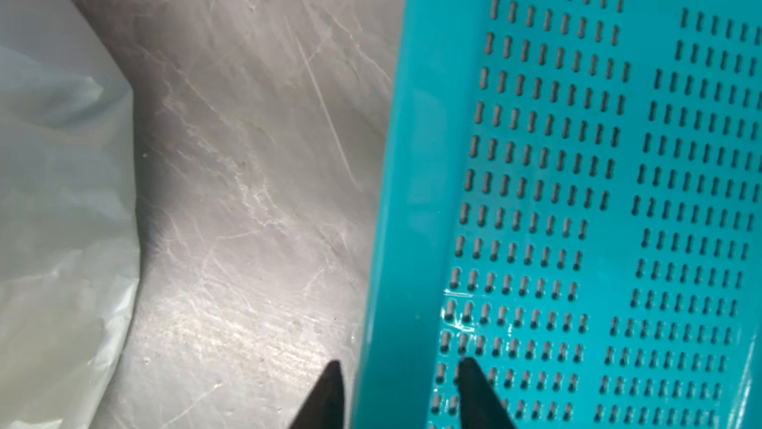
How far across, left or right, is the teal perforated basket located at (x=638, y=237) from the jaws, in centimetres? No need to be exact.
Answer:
12 right
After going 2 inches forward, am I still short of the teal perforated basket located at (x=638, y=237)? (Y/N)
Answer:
Y
